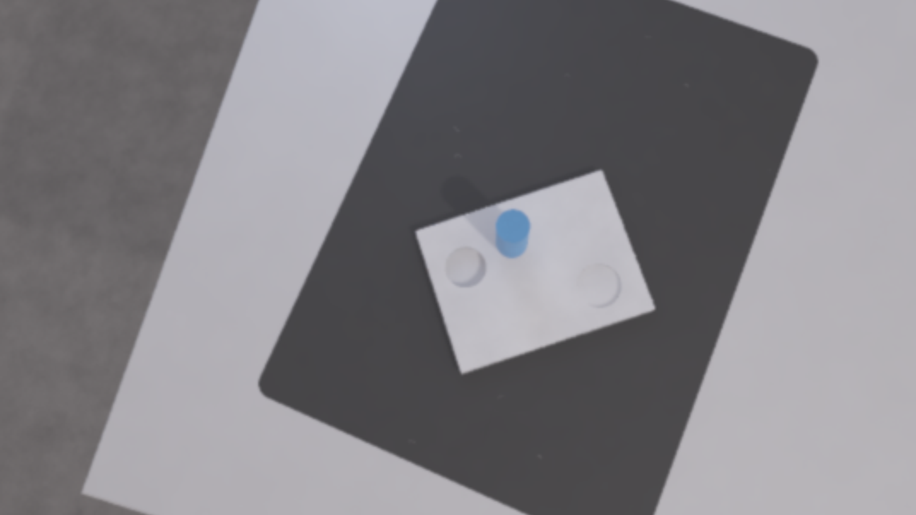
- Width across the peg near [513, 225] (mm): 25
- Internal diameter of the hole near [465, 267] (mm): 33
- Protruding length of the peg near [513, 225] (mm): 55
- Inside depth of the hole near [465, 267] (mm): 9
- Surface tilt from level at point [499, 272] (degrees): 0
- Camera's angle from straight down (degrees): 12
